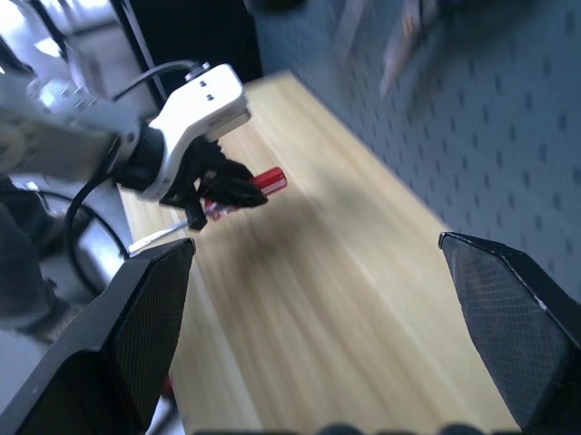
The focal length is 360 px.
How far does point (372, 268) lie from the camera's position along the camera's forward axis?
334 millimetres

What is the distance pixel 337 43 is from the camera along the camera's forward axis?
15.87 inches

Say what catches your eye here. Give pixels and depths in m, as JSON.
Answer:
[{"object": "held screwdriver", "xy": [261, 183], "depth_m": 0.345}]

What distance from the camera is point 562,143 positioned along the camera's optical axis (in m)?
0.21

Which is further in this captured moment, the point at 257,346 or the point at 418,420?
the point at 257,346

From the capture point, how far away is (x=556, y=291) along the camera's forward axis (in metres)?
0.07

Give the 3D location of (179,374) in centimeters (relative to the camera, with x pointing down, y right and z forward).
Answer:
(12.9, -8.7, 29.2)

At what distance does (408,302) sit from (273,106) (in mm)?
337

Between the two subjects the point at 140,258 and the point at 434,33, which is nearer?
the point at 140,258

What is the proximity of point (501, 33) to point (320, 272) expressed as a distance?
0.746 ft

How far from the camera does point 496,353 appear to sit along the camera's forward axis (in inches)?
3.09

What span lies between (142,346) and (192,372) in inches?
9.80

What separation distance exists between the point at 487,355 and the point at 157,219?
37.5cm

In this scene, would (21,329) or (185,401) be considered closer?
(185,401)

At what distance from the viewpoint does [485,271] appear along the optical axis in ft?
0.27

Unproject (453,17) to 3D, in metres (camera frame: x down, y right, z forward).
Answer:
(-0.138, 0.115, 0.243)

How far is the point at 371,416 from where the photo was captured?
0.26m

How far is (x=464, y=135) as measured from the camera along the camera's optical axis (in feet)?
0.93
